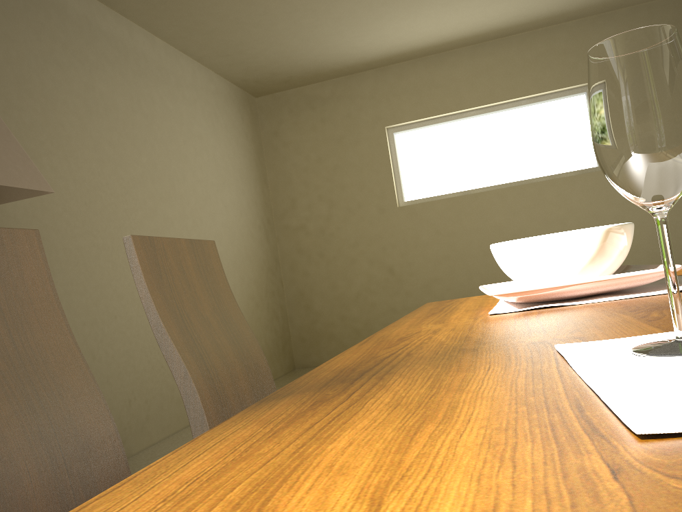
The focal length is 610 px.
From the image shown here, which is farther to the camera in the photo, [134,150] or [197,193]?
[197,193]

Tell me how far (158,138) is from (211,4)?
1051 mm

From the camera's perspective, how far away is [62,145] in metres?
3.56

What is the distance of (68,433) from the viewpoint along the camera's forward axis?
759mm

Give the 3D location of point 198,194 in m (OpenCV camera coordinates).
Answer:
(-1.19, -0.51, 5.07)

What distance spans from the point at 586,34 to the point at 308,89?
2.80 meters

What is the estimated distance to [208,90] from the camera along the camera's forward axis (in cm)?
557

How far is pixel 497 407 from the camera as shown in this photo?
37 centimetres

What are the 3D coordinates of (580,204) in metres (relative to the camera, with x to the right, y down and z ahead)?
(2.28, -0.49, 5.80)

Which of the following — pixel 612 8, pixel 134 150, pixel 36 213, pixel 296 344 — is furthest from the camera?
pixel 296 344

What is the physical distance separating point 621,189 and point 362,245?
5913mm

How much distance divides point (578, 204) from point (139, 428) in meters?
4.34

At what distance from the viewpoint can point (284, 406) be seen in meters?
0.47

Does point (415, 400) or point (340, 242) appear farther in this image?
point (340, 242)

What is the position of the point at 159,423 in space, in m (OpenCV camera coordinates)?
(-1.21, 1.11, 4.05)

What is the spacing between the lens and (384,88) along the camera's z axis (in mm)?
6298

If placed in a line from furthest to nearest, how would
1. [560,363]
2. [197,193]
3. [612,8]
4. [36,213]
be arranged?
1. [612,8]
2. [197,193]
3. [36,213]
4. [560,363]

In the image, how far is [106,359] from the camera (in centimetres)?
364

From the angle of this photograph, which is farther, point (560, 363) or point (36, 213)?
point (36, 213)

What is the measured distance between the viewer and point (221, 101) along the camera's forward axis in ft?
19.0

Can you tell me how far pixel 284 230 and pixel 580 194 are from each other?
3016 millimetres

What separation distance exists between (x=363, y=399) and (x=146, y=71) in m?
4.63

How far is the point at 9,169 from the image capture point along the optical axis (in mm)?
2441
